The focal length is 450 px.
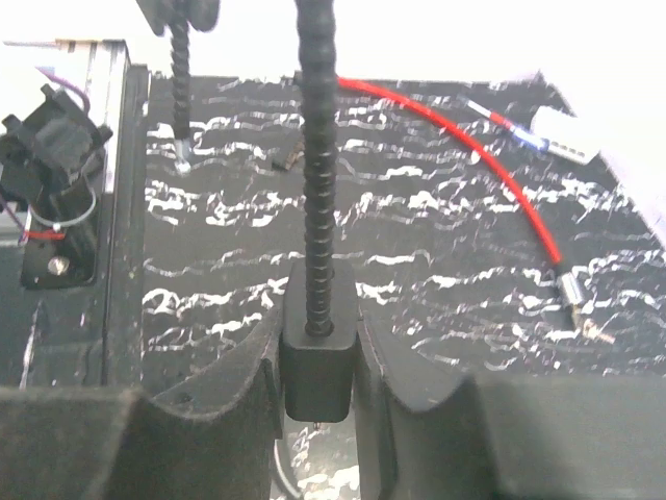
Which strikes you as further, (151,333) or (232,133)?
(232,133)

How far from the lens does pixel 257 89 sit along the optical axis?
682 millimetres

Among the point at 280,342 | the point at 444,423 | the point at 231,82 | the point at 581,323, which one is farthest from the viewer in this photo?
the point at 231,82

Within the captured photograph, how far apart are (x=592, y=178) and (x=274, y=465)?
62.9 centimetres

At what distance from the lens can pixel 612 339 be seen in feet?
1.794

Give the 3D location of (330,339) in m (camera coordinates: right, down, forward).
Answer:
(-0.001, 0.021, 0.109)

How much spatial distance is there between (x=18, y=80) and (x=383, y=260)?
404 mm

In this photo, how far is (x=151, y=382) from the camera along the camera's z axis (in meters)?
0.425

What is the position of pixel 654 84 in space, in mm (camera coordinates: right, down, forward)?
(467, -240, 658)

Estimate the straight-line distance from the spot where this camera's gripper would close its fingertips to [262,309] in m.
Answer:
0.348

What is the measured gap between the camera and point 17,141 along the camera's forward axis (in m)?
0.385

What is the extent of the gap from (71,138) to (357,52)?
0.510 meters

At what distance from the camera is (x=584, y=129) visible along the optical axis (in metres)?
0.735

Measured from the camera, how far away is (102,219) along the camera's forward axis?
0.518m

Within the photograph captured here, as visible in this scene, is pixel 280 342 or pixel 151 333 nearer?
pixel 280 342

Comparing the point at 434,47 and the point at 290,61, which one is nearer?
the point at 290,61

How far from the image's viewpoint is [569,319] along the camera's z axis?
1.812 feet

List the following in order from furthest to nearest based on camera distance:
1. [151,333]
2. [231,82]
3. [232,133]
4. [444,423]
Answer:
[231,82], [232,133], [151,333], [444,423]

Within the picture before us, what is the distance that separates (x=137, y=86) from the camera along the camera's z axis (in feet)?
2.114

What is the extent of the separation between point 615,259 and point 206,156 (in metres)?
0.572

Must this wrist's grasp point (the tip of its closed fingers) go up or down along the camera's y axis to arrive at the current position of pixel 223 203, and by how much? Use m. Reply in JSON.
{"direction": "up", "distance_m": 0.077}

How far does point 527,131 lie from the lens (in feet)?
2.378

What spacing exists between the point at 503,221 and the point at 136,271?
0.471 metres

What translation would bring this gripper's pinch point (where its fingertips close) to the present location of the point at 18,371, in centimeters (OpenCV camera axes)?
(-28.7, 9.1, 25.8)

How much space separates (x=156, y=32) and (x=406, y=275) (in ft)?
1.478

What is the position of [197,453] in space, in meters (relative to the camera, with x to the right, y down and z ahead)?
(-0.015, 0.022, 0.049)

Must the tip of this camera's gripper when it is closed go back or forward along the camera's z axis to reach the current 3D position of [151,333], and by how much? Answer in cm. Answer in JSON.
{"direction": "forward", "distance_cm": 30.2}
